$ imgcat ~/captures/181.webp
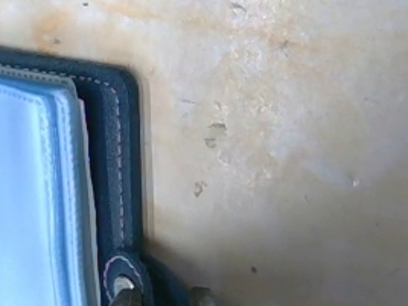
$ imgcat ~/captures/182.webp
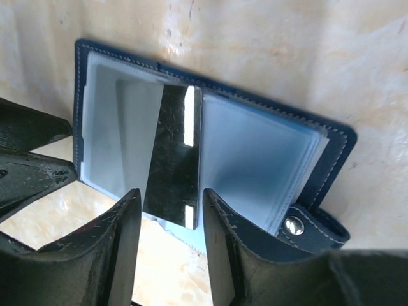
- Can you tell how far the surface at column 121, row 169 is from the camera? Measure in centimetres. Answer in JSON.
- {"result_cm": 17.6}
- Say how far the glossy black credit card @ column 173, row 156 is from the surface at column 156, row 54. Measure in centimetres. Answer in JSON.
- {"result_cm": 5.7}
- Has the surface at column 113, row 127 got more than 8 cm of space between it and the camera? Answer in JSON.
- {"result": true}
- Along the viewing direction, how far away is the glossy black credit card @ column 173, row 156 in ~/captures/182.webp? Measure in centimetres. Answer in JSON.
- {"result_cm": 15.6}
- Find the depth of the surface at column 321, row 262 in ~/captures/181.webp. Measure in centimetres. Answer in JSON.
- {"result_cm": 12.7}
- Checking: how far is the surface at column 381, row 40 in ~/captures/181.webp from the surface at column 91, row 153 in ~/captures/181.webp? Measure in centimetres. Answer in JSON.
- {"result_cm": 6.8}
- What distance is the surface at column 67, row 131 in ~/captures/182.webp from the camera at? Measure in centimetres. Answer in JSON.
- {"result_cm": 19.1}
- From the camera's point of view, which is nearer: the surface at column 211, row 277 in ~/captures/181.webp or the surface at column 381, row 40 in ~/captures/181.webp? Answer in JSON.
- {"result": "surface at column 381, row 40 in ~/captures/181.webp"}
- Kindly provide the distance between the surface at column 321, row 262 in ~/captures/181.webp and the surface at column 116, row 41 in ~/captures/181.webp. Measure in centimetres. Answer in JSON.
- {"result_cm": 6.3}
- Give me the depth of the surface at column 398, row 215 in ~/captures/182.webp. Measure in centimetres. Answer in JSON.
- {"result_cm": 13.2}
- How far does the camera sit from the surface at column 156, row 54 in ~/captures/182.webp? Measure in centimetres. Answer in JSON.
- {"result_cm": 15.0}
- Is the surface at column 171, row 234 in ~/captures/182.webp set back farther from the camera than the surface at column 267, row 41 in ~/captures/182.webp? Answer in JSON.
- {"result": true}
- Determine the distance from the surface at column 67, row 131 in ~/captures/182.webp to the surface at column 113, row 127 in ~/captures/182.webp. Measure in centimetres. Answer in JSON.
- {"result_cm": 4.8}
